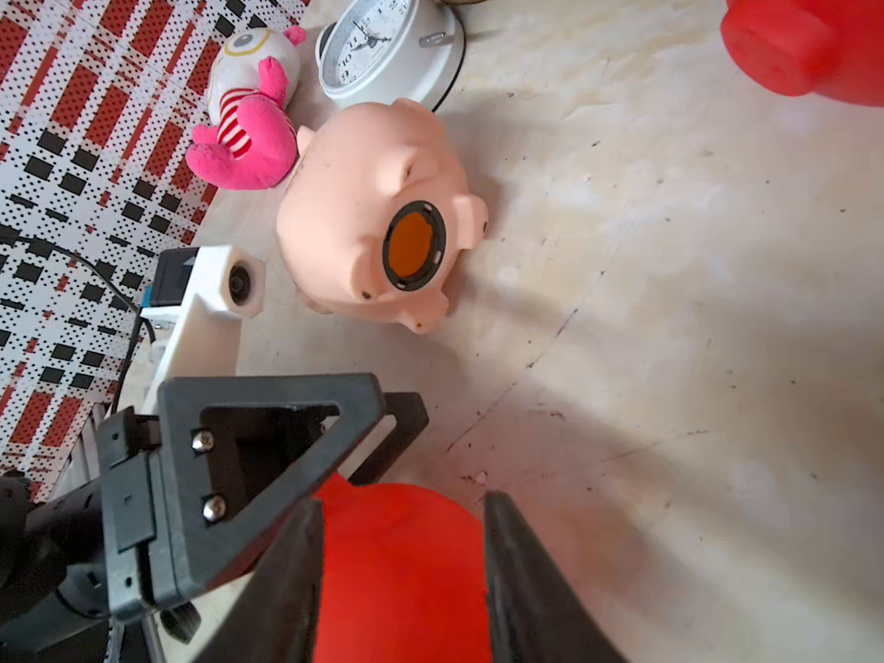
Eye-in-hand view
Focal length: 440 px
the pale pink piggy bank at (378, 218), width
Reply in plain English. Close to 107 mm.
